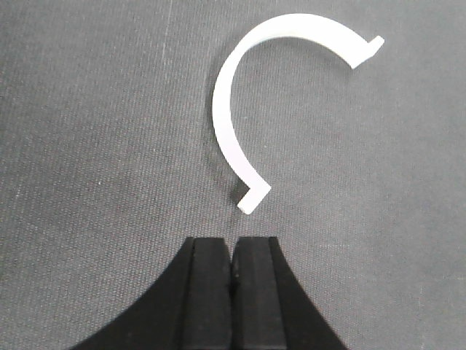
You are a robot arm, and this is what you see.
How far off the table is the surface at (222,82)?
Approx. 0.017 m
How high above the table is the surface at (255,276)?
Approx. 0.173 m
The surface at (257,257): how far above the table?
Approx. 0.167 m
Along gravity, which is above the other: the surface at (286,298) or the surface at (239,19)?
The surface at (286,298)
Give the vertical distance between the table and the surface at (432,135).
Approx. 0.000 m
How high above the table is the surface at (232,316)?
Approx. 0.180 m
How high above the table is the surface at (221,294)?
Approx. 0.174 m
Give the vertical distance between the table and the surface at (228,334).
Approx. 0.184 m
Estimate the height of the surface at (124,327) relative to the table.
Approx. 0.180 m
